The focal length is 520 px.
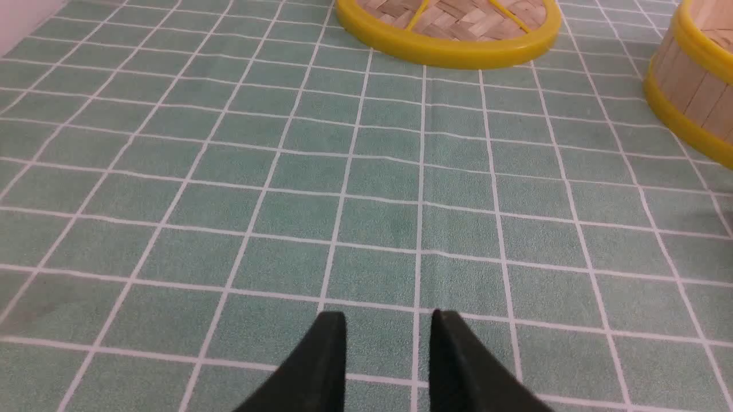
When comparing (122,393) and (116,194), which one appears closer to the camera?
(122,393)

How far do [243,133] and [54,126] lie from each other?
0.411ft

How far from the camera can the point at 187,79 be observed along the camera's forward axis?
0.406 metres

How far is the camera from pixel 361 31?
1.536 ft

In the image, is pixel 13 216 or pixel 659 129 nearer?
pixel 13 216

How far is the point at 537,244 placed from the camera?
0.986ft

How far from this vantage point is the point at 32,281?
0.839 feet

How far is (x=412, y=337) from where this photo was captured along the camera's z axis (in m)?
0.248

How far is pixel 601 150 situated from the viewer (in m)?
0.375

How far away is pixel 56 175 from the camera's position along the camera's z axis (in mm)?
314

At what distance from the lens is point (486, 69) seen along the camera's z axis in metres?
0.455

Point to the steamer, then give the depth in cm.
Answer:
(696, 97), 38.1 cm

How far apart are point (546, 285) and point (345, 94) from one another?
21.7 cm

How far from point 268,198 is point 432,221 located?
0.100 meters

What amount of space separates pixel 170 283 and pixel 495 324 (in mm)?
163

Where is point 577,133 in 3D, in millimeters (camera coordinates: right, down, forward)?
(156, -59, 390)

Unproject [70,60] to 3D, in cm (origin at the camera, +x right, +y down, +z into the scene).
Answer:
(-23.9, -12.1, 41.5)

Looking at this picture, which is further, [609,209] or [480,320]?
[609,209]
